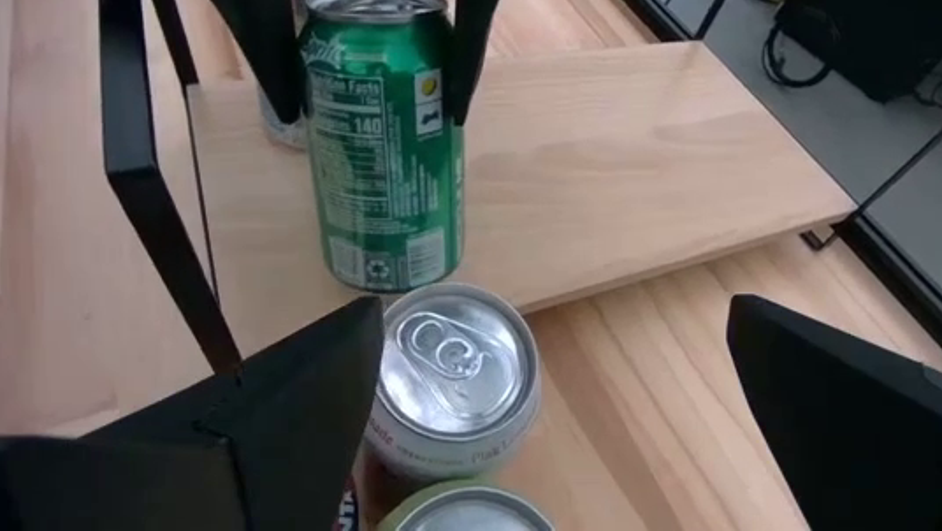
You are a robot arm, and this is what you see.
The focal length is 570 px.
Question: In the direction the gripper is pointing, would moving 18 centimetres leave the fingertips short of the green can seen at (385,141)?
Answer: no

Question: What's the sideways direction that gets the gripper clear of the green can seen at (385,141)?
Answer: right

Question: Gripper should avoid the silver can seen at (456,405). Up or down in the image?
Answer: up

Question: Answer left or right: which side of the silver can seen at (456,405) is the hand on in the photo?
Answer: right

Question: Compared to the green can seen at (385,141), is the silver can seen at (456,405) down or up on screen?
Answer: down

